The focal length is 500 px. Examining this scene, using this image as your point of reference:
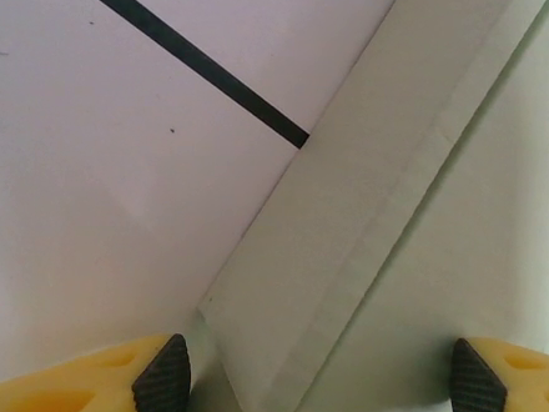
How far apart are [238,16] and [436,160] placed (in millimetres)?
49

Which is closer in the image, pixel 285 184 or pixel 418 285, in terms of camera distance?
pixel 418 285

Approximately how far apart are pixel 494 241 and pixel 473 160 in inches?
0.71

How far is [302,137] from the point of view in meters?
0.11

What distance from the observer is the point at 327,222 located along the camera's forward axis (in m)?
0.09

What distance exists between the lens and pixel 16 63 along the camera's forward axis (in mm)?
85

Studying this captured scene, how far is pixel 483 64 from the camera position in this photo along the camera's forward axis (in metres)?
0.08

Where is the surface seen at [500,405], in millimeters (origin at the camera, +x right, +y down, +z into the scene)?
(32, 29, 70)

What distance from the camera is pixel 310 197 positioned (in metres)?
0.10

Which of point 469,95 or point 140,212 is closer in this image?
point 469,95

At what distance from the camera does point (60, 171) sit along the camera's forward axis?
0.09 m

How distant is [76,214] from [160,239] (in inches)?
0.65

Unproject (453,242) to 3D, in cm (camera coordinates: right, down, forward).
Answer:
(3.2, 0.7, 8.7)

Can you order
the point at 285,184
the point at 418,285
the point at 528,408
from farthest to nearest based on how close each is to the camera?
the point at 285,184 → the point at 418,285 → the point at 528,408

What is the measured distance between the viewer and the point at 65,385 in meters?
0.08

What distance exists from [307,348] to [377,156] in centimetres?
3.4

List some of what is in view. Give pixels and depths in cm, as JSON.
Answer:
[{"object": "box", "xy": [502, 189], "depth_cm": 8.8}]

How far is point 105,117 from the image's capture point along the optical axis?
0.303ft
